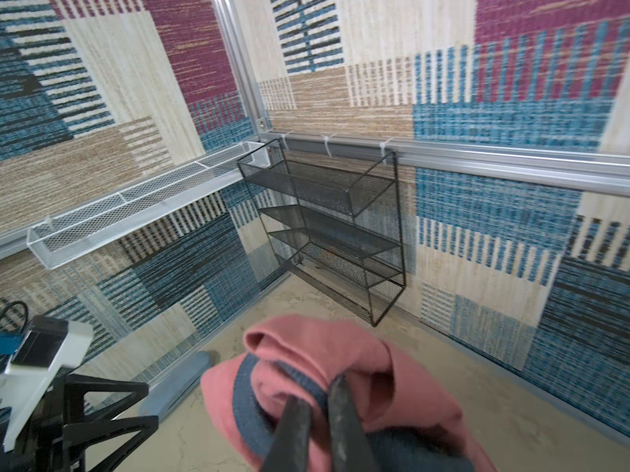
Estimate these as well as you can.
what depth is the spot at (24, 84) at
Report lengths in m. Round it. 0.42
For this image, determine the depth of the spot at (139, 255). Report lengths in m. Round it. 0.60
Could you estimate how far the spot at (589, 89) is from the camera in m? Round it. 0.26
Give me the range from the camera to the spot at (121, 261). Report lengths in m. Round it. 0.58
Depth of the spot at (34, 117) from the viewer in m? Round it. 0.44
